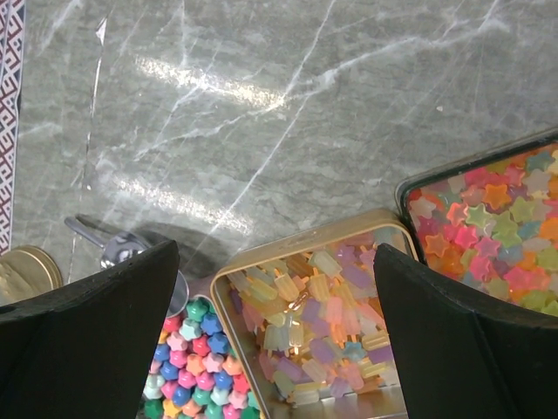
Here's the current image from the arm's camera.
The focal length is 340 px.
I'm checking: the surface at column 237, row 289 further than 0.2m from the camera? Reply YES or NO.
YES

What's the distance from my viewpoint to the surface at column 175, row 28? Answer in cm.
~32.7cm

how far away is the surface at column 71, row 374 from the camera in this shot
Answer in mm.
~78mm

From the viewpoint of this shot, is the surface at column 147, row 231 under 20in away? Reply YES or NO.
YES

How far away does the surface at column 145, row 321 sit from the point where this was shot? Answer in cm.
~11.7cm

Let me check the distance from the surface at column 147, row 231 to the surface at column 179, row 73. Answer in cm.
~17.0cm

